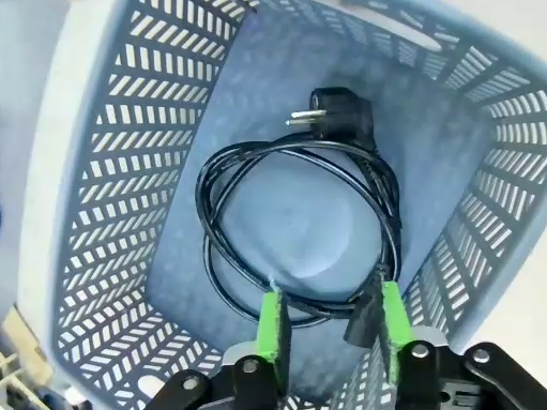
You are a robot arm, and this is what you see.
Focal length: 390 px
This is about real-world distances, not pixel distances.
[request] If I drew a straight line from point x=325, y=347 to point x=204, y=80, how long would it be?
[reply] 23.2 centimetres
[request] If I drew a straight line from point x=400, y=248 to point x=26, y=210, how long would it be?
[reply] 203.9 centimetres
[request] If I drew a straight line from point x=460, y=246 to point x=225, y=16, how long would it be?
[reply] 21.6 centimetres
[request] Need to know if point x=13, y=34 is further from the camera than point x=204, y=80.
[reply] yep
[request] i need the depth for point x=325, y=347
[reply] 30.6 centimetres
